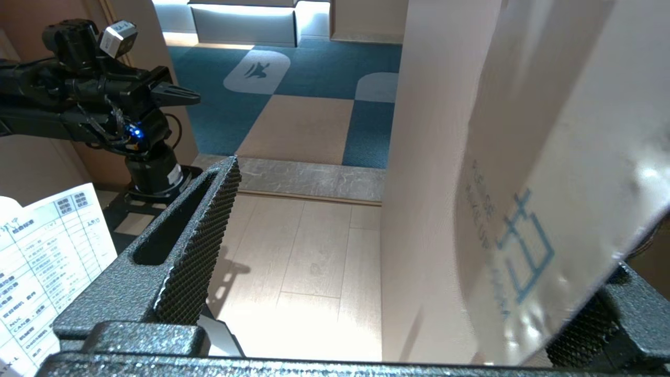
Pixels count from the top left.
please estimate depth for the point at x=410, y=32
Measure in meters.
0.769 meters
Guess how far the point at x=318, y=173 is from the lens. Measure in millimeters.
1554 millimeters
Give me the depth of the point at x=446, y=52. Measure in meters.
0.431 meters
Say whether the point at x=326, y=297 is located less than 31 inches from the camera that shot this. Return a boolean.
False
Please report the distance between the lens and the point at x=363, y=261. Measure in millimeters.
1188 millimeters
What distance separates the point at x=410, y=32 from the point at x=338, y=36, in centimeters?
250.0 centimeters
